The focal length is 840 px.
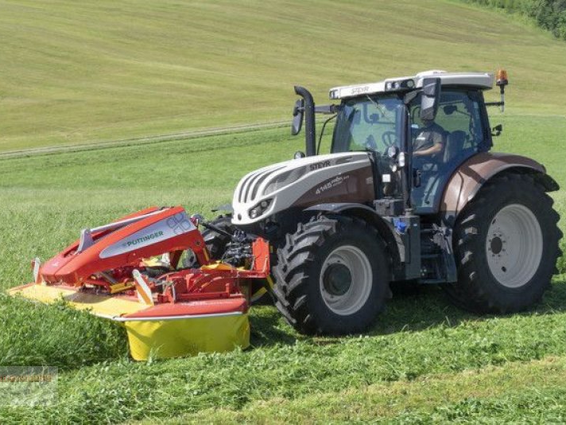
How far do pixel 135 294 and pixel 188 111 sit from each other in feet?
120

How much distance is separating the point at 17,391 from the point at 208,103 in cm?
3981

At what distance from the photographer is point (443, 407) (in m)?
5.15

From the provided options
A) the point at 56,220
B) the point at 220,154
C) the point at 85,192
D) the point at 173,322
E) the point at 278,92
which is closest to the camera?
the point at 173,322

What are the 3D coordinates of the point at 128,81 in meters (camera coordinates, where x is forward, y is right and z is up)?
(48.75, -9.02, 7.63)

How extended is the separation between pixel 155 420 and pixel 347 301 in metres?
2.85

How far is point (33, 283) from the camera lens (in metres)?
7.72

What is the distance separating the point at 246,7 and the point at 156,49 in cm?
1996

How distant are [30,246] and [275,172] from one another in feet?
16.1

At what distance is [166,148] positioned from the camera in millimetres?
31721

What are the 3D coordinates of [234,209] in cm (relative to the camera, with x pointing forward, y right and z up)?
(782, -45, 3)

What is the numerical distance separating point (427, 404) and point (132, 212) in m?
11.5

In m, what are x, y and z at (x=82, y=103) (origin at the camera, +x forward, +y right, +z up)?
(43.84, -10.54, 5.74)

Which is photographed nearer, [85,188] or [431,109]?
[431,109]

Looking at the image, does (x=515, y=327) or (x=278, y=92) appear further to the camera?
(x=278, y=92)

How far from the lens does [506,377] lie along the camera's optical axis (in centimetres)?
582

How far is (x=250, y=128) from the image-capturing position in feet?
116

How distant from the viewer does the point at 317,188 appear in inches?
302

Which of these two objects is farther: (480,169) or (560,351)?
(480,169)

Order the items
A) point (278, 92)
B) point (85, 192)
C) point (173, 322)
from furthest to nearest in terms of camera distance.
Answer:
point (278, 92)
point (85, 192)
point (173, 322)

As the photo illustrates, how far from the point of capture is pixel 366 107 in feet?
27.5

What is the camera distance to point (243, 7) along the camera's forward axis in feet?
246

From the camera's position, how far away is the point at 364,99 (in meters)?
8.44
